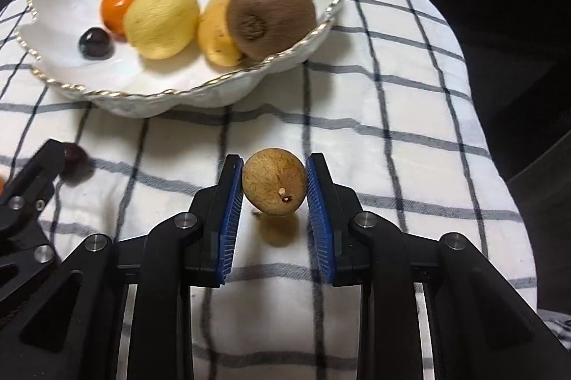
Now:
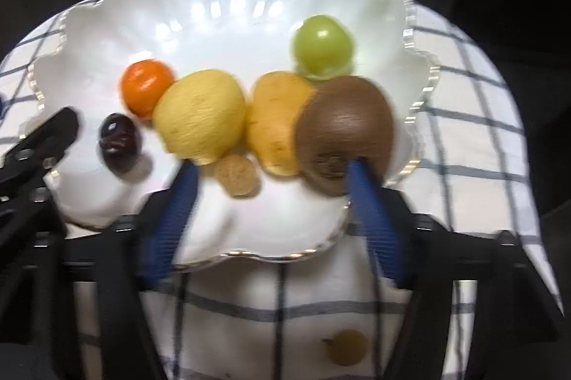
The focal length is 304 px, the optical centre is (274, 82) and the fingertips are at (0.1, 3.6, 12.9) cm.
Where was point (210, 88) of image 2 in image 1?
out of view
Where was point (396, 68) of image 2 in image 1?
out of view
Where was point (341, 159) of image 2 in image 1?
[257, 18]
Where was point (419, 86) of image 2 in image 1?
out of view
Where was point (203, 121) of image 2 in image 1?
[160, 12]
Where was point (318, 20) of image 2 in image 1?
out of view
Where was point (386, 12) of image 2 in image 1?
out of view
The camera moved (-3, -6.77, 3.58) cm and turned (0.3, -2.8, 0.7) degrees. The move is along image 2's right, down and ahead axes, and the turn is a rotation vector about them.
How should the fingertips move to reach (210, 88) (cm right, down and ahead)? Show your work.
Same point in image 1: out of view, so can't triangulate
Depth ~ 16.9 cm
Right of the camera = (x - centre x) * depth / focal length = (210 - 274) * 16.9 / 304 = -3.6 cm
Down from the camera = (y - centre y) * depth / focal length = (88 - 82) * 16.9 / 304 = 0.3 cm
From the fingertips = (right, down, depth) - fingertips = (-3.6, 0.3, 16.9) - (0.1, 3.6, 12.9) = (-3.7, -3.3, 4.0) cm
If I closed now, would that point be between the fingertips? no
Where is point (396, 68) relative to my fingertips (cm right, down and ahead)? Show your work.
Same point in image 1: out of view, so can't triangulate
Depth ~ 19.3 cm
Right of the camera ~ 8.2 cm
Down from the camera ~ -0.9 cm
From the fingertips = (right, down, depth) - fingertips = (8.2, -0.9, 19.3) - (0.1, 3.6, 12.9) = (8.1, -4.5, 6.4) cm
If I closed now, would that point be between the fingertips? no
